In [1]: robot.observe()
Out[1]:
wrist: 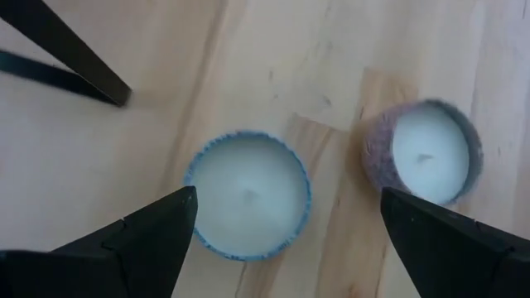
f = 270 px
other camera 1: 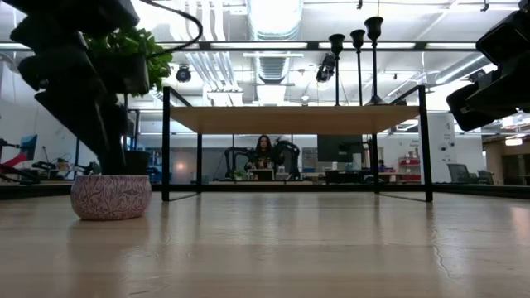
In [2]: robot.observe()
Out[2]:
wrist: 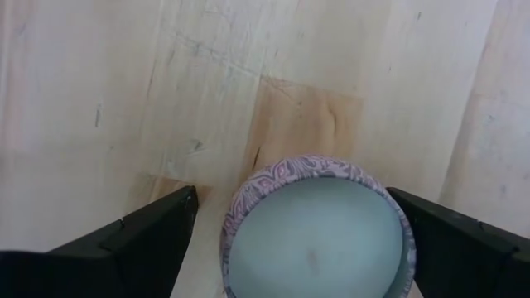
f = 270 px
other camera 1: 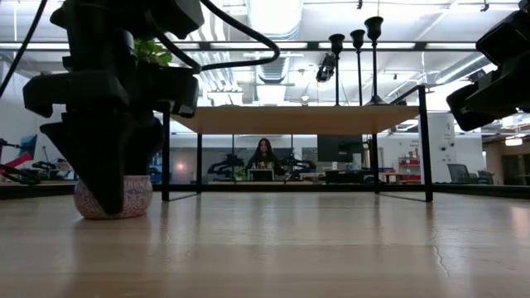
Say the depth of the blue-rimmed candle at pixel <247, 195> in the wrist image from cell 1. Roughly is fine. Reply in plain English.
I'd estimate 5 inches.
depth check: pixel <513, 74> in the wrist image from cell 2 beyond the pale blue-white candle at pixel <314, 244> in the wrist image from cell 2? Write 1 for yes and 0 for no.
1
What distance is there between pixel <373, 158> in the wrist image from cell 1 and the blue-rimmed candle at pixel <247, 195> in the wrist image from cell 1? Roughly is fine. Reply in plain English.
Somewhere around 3 inches.
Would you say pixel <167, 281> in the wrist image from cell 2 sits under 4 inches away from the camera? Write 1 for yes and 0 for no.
1
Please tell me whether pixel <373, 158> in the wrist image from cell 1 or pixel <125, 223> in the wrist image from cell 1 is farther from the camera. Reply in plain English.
Pixel <373, 158> in the wrist image from cell 1 sits farther back.
